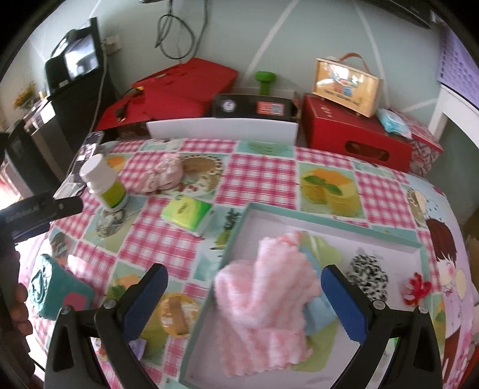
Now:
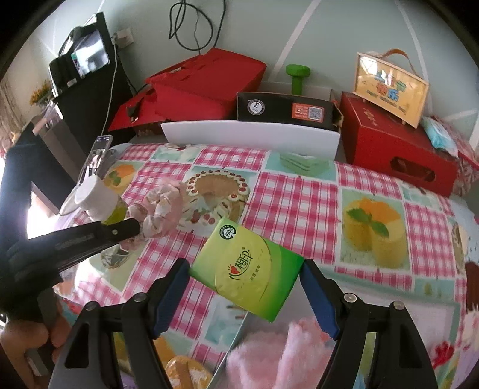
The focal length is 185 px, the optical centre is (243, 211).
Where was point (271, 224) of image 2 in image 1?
[243, 188]
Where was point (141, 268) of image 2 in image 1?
[135, 231]
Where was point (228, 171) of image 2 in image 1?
[207, 154]
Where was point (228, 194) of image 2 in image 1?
[207, 171]
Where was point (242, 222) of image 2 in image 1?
[219, 188]
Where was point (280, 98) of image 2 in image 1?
[249, 98]
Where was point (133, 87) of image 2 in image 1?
[117, 92]
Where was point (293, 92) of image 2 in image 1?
[260, 94]
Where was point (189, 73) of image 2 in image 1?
[173, 79]
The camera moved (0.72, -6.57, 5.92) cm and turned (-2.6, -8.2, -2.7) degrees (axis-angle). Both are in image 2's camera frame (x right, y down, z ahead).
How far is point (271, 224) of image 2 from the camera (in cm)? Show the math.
Same point in image 1: (243, 188)
Lens distortion: small
Corrected for the turn = (243, 188) rotated by (2.6, 8.2, 2.7) degrees = (271, 180)
Disparity in y = 180 - 224 = -44 px
Pixels from centre = 180 - 211 = -31 px
Depth = (focal length · move down - pixels from centre · move ahead) / disparity = (185 · (-6.57) - (-31) · 5.92) / (-44) = (-1215.45 - (-183.52)) / (-44) = -1031.93 / (-44) = 23.5 cm
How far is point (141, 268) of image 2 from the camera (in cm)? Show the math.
Same point in image 1: (135, 231)
Lens distortion: too large to triangulate
Depth ≈ 21.5 cm
